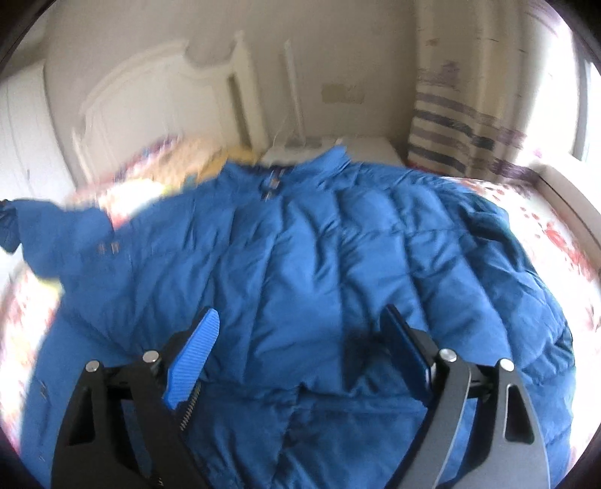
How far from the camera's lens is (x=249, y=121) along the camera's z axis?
0.89 m

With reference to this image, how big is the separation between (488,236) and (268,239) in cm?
19.9

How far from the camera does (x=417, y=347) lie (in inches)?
2.91

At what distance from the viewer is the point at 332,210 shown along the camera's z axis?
0.21 m

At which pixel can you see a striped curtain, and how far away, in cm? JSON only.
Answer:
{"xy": [458, 128], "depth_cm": 50.5}

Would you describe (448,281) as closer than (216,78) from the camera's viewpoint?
Yes

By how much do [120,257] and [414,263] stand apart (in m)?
0.32

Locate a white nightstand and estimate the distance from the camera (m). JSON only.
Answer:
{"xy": [374, 152], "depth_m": 0.760}

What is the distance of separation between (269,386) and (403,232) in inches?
6.17

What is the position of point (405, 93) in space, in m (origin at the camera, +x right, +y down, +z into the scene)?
(0.440, -0.639, 0.737)

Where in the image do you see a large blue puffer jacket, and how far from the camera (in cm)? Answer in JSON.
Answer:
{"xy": [319, 263], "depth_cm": 17.6}

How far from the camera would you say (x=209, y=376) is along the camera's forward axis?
0.12 metres

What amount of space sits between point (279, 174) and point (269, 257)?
0.16 metres

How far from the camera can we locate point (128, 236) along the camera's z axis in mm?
264

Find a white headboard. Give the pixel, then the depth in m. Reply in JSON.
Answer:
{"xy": [150, 94], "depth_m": 0.796}

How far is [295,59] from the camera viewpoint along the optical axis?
71.0cm

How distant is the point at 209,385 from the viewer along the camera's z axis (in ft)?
0.40

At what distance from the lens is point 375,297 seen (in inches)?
5.84

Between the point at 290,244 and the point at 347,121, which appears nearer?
the point at 290,244

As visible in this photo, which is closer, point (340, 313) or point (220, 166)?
point (340, 313)

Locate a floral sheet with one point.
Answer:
(556, 233)

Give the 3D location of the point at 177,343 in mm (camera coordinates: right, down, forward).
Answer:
(-48, 38, 76)
